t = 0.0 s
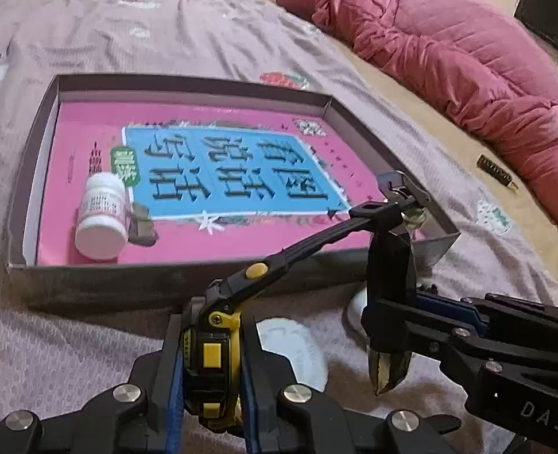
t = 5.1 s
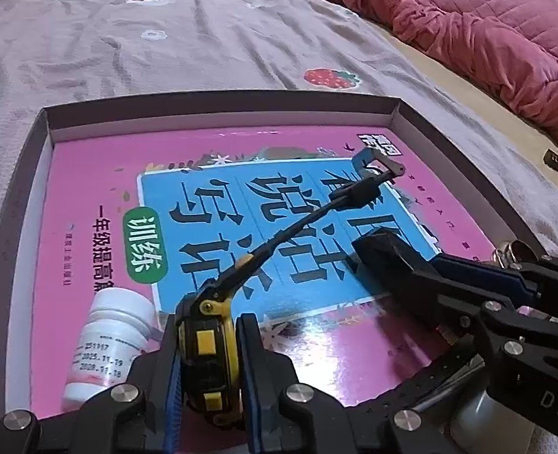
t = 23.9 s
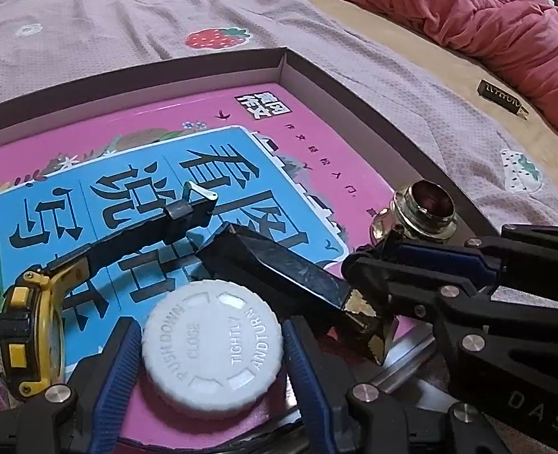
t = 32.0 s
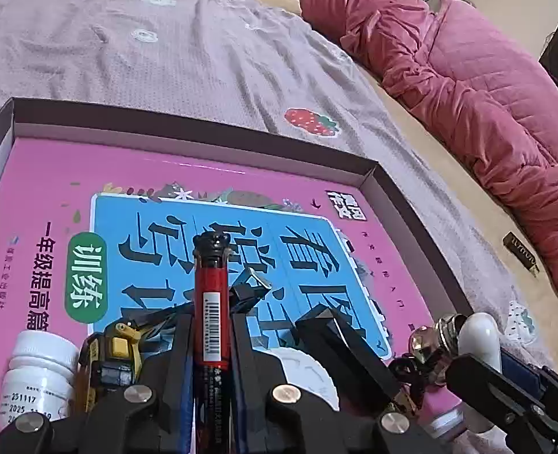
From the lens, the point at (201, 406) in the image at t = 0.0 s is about 0.097 meters away.
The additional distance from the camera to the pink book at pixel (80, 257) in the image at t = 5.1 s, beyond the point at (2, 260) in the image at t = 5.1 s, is 0.036 meters.
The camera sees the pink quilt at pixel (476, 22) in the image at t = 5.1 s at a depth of 0.610 meters.
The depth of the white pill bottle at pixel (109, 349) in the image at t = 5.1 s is 0.100 meters.
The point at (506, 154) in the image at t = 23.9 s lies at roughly 0.313 meters from the camera.
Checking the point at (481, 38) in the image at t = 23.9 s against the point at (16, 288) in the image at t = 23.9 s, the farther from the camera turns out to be the point at (481, 38) in the image at t = 23.9 s.
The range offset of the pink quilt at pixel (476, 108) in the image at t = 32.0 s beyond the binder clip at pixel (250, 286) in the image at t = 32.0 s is 0.502 meters.
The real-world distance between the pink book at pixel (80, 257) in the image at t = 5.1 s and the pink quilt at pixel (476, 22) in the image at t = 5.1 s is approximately 0.869 meters.
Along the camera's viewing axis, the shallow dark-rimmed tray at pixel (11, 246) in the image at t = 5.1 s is 0.126 meters out.
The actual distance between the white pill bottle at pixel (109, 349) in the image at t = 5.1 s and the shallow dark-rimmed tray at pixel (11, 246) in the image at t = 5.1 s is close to 0.078 meters.
